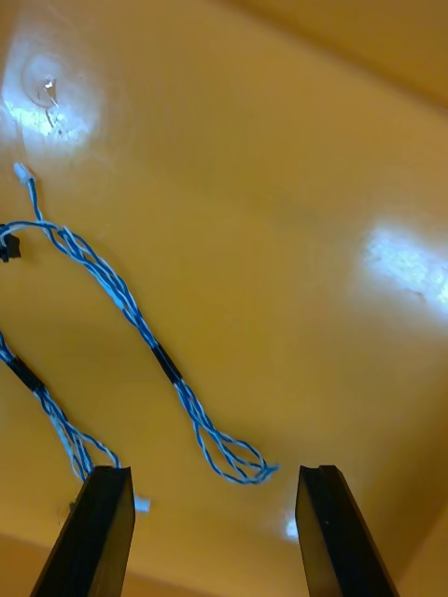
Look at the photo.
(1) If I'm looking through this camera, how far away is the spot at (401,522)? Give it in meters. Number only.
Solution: 0.197
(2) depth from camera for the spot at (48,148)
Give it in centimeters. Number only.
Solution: 14.9
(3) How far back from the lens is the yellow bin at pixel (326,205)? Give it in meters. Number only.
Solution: 0.159
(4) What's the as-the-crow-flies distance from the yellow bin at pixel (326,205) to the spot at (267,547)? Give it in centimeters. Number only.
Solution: 17.9
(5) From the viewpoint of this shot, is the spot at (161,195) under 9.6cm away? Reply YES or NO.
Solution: NO
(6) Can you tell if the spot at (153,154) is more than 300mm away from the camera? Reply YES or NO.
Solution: NO
